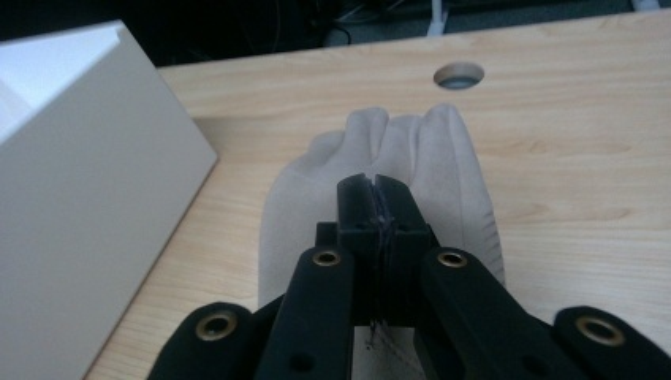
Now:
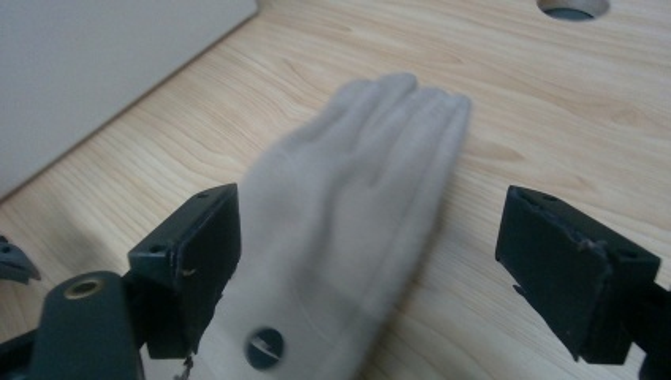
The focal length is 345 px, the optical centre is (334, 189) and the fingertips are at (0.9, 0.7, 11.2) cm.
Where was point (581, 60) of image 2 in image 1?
[487, 116]
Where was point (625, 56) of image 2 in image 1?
[513, 103]
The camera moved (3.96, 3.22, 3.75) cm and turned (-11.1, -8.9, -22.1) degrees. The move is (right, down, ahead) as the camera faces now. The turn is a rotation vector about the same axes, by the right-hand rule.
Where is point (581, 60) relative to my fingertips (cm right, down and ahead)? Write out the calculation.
In image 1: (487, 116)
Lens distortion: small
Corrected for the turn = (487, 116) rotated by (11.1, 8.9, 22.1) degrees = (598, 119)
Parallax in y = 119 − 60 = 59 px
Pixels from centre = 119 − 189 = -70 px
Depth = (focal length × move down − pixels from centre × move ahead) ÷ parallax = (345 × 3.22 − (-70) × 3.75) ÷ 59 = (1110.9 − (-262.5)) ÷ 59 = 1373.4 ÷ 59 = 23.3 cm
Right of the camera ≈ 16.9 cm
Down from the camera ≈ -8.7 cm
From the fingertips = (right, down, depth) − fingertips = (16.9, -8.7, 23.3) − (0.9, 0.7, 11.2) = (16.0, -9.4, 12.1) cm
Between the fingers? no
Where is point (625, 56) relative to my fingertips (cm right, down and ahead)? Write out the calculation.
In image 1: (513, 103)
Lens distortion: small
Corrected for the turn = (513, 103) rotated by (11.1, 8.9, 22.1) degrees = (636, 115)
Parallax in y = 115 − 56 = 59 px
Pixels from centre = 115 − 189 = -74 px
Depth = (focal length × move down − pixels from centre × move ahead) ÷ parallax = (345 × 3.22 − (-74) × 3.75) ÷ 59 = (1110.9 − (-277.5)) ÷ 59 = 1388.4 ÷ 59 = 23.5 cm
Right of the camera ≈ 20.0 cm
Down from the camera ≈ -9.2 cm
From the fingertips = (right, down, depth) − fingertips = (20.0, -9.2, 23.5) − (0.9, 0.7, 11.2) = (19.1, -9.9, 12.3) cm
Between the fingers? no
